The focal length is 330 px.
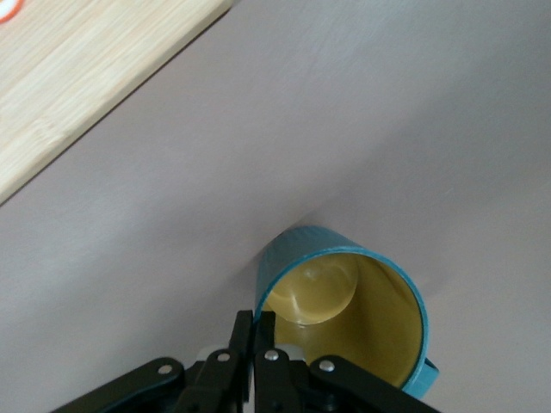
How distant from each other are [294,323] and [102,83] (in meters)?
0.198

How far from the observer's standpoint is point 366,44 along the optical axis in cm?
21.2

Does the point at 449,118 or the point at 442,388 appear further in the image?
the point at 442,388

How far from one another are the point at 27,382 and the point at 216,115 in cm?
25.6

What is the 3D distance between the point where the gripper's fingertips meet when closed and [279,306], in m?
0.070

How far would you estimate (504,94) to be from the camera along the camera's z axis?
219 mm

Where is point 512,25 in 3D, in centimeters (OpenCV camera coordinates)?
(14.9, -11.6, 21.0)

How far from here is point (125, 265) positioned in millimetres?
240

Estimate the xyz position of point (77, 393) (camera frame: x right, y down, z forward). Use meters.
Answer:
(-0.160, 0.148, 0.262)

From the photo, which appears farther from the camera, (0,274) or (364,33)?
(0,274)

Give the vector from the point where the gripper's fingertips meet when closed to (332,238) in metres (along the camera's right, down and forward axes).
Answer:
(0.042, -0.042, 0.026)

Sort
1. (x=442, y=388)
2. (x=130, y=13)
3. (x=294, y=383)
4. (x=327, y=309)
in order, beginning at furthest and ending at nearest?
(x=442, y=388) → (x=327, y=309) → (x=130, y=13) → (x=294, y=383)

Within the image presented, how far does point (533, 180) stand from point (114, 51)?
287mm

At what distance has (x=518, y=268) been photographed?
246mm

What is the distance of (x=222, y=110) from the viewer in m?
0.220

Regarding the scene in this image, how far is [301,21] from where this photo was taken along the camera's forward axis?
20.9 centimetres

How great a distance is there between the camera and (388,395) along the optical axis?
9.4 centimetres

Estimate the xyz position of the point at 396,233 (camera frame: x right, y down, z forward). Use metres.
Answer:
(0.086, 0.019, 0.240)

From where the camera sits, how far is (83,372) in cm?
25.9

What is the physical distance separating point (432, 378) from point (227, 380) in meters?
0.215

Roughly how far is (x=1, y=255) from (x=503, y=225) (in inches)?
14.29

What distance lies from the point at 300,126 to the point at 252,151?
0.117ft

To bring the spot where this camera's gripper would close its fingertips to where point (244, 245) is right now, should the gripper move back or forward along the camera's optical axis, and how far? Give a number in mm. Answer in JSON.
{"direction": "forward", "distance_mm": 77}

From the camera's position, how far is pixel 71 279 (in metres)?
0.242

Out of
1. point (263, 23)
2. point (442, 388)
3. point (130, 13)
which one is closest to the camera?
point (130, 13)

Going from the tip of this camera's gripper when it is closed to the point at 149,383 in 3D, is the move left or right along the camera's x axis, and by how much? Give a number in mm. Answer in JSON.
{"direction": "left", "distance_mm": 29}

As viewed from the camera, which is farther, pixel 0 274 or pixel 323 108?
pixel 0 274
